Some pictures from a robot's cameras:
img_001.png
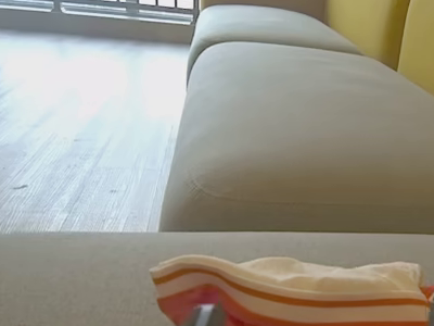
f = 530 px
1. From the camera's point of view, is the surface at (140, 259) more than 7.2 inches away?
yes
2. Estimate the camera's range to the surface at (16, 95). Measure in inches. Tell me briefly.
Around 91.8 inches.
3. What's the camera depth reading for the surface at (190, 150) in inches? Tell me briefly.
Its depth is about 30.5 inches.
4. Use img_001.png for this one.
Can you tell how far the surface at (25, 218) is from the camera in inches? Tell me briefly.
Maybe 52.0 inches.
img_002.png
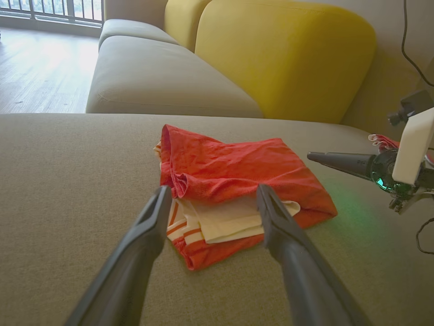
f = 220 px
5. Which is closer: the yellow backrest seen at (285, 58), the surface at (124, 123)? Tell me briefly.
I'd say the surface at (124, 123).
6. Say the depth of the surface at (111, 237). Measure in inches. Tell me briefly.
Maybe 8.1 inches.
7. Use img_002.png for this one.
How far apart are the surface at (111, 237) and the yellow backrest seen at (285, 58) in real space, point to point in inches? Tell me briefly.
Around 29.9 inches, point to point.
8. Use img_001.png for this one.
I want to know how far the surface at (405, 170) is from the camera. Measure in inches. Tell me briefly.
The camera is 26.1 inches from the surface at (405, 170).
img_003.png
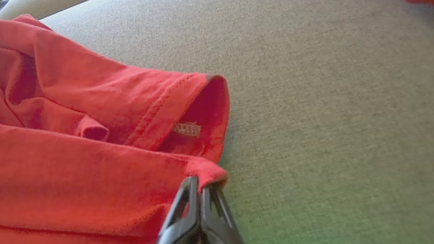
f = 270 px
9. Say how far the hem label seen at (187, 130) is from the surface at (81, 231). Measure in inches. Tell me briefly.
I'd say 2.7 inches.
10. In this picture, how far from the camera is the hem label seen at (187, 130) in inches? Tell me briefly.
Close to 5.4 inches.
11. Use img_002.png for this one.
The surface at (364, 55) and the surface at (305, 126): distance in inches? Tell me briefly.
Roughly 16.0 inches.
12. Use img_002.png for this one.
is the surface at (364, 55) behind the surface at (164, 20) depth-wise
no
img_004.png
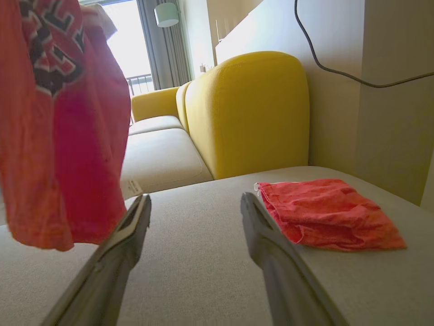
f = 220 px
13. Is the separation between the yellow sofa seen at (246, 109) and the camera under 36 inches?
yes
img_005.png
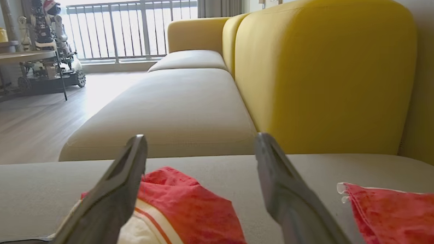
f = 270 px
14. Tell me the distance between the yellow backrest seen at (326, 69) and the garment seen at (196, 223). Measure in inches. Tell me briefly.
Roughly 19.4 inches in a straight line.
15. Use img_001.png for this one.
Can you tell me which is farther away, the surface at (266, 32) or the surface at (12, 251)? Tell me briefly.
the surface at (266, 32)
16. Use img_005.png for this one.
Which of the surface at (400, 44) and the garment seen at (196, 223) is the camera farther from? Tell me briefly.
The surface at (400, 44), I'd say.
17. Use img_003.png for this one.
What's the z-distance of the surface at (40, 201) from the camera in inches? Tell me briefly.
I'd estimate 4.5 inches.
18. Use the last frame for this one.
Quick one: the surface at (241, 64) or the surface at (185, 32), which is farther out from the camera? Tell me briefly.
The surface at (185, 32) is more distant.
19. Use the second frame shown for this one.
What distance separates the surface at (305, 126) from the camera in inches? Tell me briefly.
22.7 inches from the camera.
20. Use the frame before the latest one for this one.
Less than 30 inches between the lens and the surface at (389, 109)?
yes
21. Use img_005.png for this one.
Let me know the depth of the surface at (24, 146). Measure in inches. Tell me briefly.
Depth: 59.2 inches.
